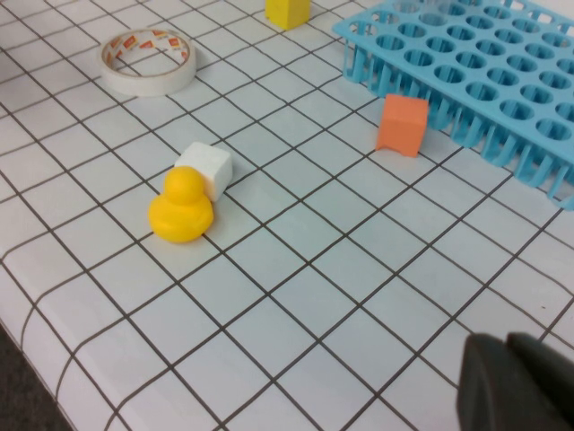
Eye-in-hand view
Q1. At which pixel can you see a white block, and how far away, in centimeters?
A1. 204,166, 41.2cm

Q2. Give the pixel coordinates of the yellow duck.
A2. 180,207

